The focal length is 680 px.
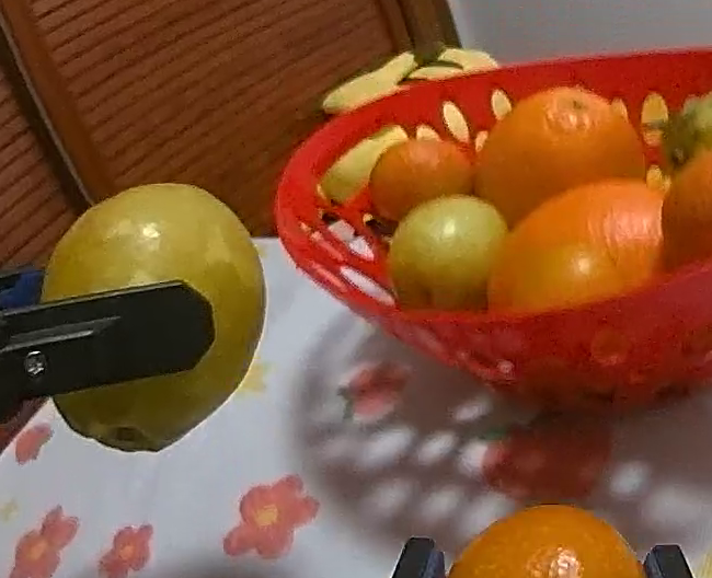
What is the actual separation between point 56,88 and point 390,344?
2.235 ft

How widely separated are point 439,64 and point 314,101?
22.4 centimetres

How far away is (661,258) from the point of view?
19.2 centimetres

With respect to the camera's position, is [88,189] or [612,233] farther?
[88,189]

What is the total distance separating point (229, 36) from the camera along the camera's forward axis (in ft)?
3.236

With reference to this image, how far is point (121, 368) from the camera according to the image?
13.8 cm

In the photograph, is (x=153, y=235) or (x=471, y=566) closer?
(x=471, y=566)

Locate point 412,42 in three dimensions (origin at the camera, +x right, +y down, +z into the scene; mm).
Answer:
(88, -486, 1271)

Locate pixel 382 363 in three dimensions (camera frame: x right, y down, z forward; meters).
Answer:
(0.013, 0.036, 0.323)

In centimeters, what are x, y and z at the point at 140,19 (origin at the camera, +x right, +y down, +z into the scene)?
(-32.2, -38.0, 87.3)

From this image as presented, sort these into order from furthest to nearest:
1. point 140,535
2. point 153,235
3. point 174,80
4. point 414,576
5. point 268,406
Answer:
point 174,80
point 268,406
point 140,535
point 153,235
point 414,576

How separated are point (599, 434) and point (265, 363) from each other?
19.5cm

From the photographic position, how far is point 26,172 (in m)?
0.817

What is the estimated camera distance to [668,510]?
0.191 metres

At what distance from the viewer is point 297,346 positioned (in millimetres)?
369

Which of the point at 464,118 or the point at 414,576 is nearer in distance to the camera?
the point at 414,576

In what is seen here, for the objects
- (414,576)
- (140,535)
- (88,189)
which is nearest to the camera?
(414,576)

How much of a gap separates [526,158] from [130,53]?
773mm

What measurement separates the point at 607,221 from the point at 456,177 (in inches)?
3.59

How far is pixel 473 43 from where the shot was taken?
2.264 meters

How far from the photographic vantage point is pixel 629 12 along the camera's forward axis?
72.98 inches

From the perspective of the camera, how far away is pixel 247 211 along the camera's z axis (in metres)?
1.038

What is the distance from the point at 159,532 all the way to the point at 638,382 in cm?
21.9
